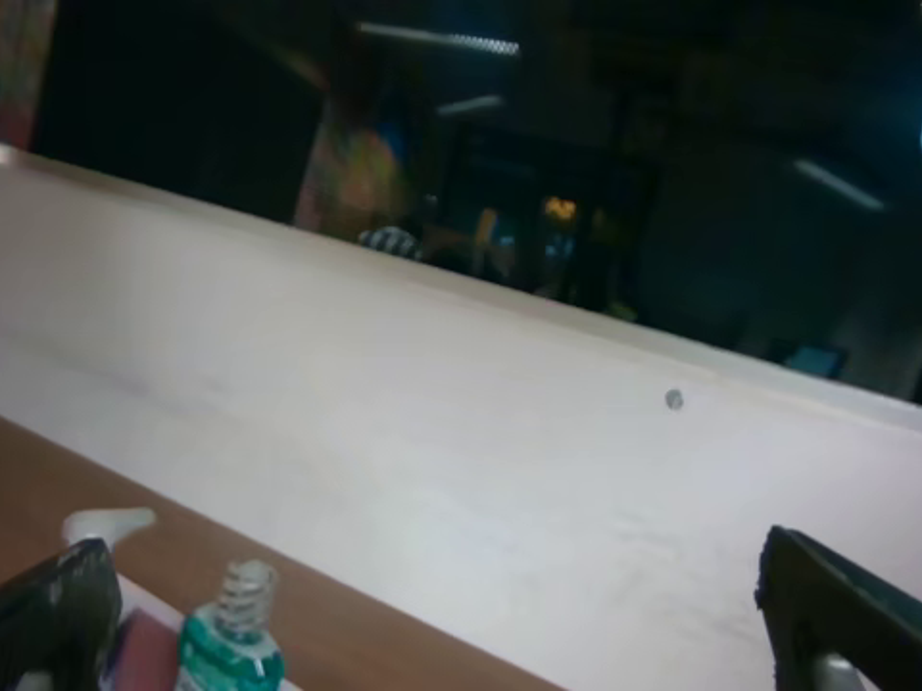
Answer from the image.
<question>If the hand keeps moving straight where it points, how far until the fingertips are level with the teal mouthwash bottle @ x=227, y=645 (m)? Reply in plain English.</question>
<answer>To be level with the teal mouthwash bottle @ x=227, y=645, the gripper must still advance 0.199 m.</answer>
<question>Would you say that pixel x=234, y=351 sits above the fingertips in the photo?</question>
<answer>Yes.</answer>
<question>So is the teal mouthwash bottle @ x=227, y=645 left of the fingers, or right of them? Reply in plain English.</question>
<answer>Relative to my fingers, the teal mouthwash bottle @ x=227, y=645 is on my left.</answer>
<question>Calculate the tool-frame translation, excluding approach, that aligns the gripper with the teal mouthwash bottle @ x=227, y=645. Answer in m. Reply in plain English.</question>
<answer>In the end effector's frame, pointing the fingers straight at the teal mouthwash bottle @ x=227, y=645 calls for a shift of 0.119 m left and 0.259 m down.</answer>
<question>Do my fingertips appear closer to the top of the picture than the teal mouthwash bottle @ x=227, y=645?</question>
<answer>Yes.</answer>
